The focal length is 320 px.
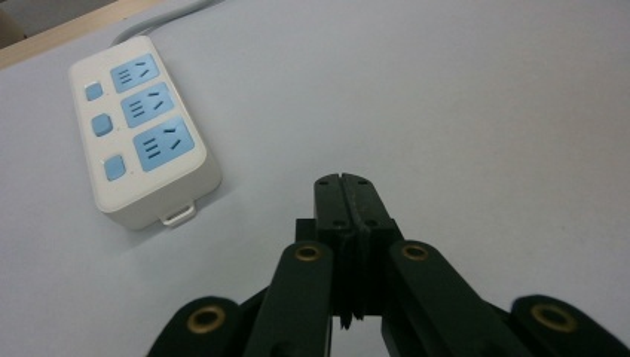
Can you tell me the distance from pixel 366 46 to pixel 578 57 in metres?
0.165

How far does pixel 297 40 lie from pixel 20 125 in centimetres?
25.2

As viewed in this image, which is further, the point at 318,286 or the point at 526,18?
the point at 526,18

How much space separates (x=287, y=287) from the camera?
0.061 meters

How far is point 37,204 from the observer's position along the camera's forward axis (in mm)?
227

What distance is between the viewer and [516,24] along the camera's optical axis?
0.278 m

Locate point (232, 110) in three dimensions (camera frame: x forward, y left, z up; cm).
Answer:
(25.5, 6.4, 5.3)

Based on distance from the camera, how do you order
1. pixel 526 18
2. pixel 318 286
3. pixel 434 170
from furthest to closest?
pixel 526 18
pixel 434 170
pixel 318 286

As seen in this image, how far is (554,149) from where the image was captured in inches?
8.14

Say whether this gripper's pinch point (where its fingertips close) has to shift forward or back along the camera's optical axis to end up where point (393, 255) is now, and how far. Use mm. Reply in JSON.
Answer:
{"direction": "back", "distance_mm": 41}

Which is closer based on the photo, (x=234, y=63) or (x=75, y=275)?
(x=75, y=275)

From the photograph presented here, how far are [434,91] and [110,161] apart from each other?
0.758 feet

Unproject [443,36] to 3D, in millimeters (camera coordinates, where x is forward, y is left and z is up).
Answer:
(278, -113, 123)

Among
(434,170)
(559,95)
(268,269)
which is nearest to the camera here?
(268,269)

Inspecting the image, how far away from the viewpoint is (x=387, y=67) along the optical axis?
0.864ft

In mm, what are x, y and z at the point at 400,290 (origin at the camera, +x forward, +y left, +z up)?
(65, -18, -23)

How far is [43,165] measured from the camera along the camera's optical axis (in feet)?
0.806

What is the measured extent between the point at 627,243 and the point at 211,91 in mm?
293

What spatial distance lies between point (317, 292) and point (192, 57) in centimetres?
29.5

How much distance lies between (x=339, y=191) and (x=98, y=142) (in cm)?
18.6

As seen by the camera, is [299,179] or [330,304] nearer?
[330,304]

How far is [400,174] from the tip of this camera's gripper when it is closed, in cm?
10.6

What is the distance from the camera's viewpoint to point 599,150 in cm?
20.3

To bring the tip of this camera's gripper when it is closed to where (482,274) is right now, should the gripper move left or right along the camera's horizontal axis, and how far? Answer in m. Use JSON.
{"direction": "right", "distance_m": 0.079}

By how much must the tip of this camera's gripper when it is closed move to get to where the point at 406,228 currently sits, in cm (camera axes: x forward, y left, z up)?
(7.6, -4.4, -2.3)

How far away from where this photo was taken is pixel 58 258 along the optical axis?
0.202 metres

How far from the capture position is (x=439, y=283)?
0.062 m
